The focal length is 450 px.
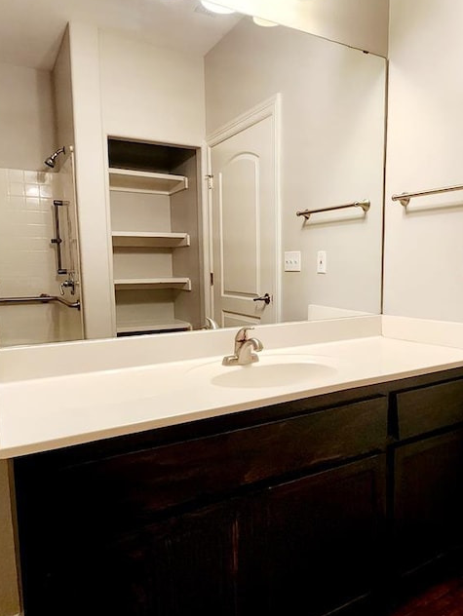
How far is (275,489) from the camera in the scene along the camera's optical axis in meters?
1.12

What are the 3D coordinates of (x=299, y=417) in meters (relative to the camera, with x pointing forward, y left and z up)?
(1.14, -0.18, -0.28)

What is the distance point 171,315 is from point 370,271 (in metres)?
0.91

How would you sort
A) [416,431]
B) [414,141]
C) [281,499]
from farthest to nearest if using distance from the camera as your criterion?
[414,141] → [416,431] → [281,499]

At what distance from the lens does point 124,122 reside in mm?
1438

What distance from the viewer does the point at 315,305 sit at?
1863 millimetres

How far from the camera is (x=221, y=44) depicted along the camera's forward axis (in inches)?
61.4

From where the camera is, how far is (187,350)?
155 centimetres

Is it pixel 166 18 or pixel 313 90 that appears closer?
pixel 166 18

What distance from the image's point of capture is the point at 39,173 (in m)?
1.32

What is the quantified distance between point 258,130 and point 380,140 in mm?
535

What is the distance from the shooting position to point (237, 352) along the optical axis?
1.48m

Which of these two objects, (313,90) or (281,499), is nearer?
(281,499)

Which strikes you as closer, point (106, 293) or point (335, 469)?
point (335, 469)

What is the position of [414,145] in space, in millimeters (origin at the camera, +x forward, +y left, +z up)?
(1733, -720, 635)

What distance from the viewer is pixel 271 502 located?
112 centimetres

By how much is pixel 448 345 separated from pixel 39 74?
160cm

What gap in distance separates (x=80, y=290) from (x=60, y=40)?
72 cm

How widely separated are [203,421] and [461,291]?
3.63 ft

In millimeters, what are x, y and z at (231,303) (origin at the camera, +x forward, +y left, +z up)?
(1685, -3, 15)

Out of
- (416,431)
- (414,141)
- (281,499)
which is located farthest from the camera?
(414,141)

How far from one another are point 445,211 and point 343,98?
2.07 ft

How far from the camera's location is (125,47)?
4.69ft
